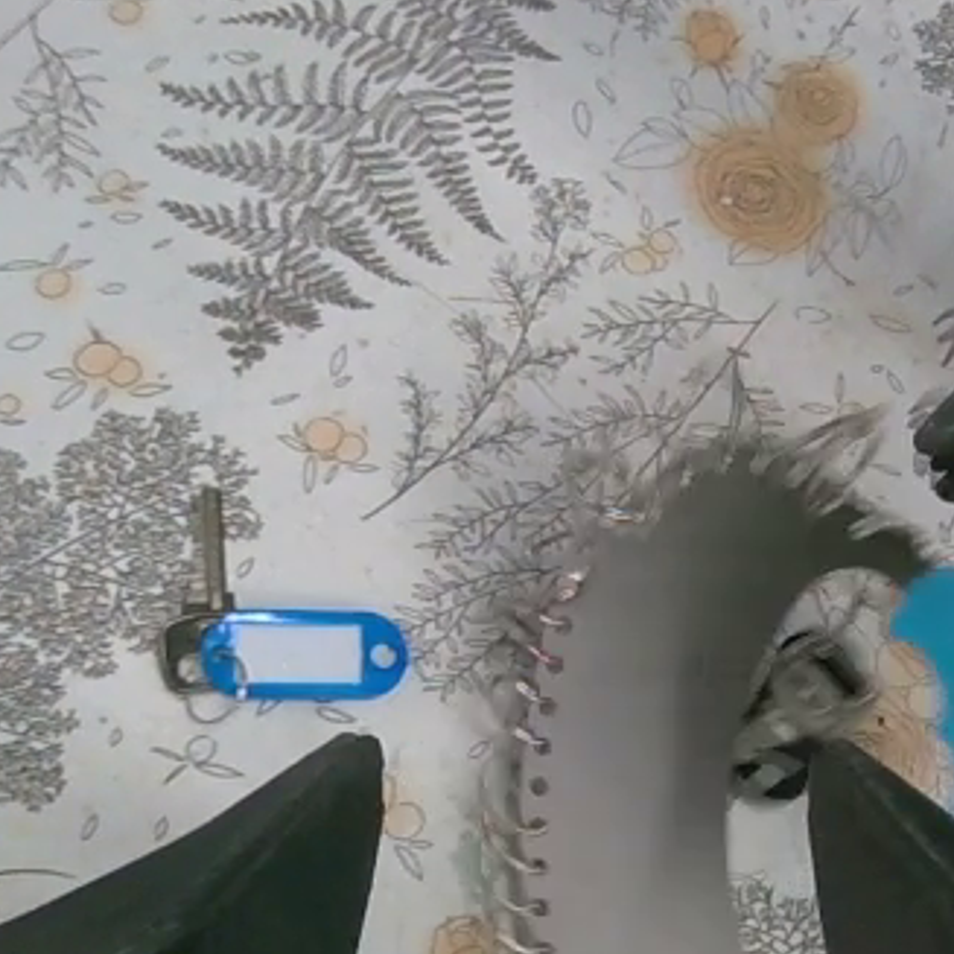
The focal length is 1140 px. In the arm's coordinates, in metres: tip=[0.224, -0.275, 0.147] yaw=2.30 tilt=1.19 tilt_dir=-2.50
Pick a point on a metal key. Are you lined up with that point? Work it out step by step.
Metal key: pixel (179, 652)
Going straight down, the gripper lands at: (480, 857)
Error right in the picture ≈ -0.073 m
Error up in the picture ≈ 0.047 m
Picture right, in the arm's axes = (cos(yaw), sin(yaw)) = (cos(2.30), sin(2.30)) = (-0.666, 0.746)
Picture up, in the arm's axes = (-sin(yaw), cos(yaw)) = (-0.746, -0.666)
Move = error right × picture right + error up × picture up = -0.073 × (-0.666, 0.746) + 0.047 × (-0.746, -0.666) = (0.014, -0.086) m
Target = tip + move = (0.224, -0.275) + (0.014, -0.086) = (0.238, -0.361) m
Length of the move = √(0.014² + (-0.086)²) = 0.087 m
Lined up (within 0.02 m)? 0.087 ≥ 0.02, so no
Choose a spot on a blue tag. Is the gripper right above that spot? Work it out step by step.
Blue tag: pixel (313, 657)
Going straight down, the gripper lands at: (480, 857)
Error right in the picture ≈ -0.042 m
Error up in the picture ≈ 0.047 m
Picture right, in the arm's axes = (cos(yaw), sin(yaw)) = (cos(2.30), sin(2.30)) = (-0.666, 0.746)
Picture up, in the arm's axes = (-sin(yaw), cos(yaw)) = (-0.746, -0.666)
Move = error right × picture right + error up × picture up = -0.042 × (-0.666, 0.746) + 0.047 × (-0.746, -0.666) = (-0.007, -0.063) m
Target = tip + move = (0.224, -0.275) + (-0.007, -0.063) = (0.217, -0.338) m
Length of the move = √((-0.007)² + (-0.063)²) = 0.063 m
Lined up (within 0.02 m)? 0.063 ≥ 0.02, so no
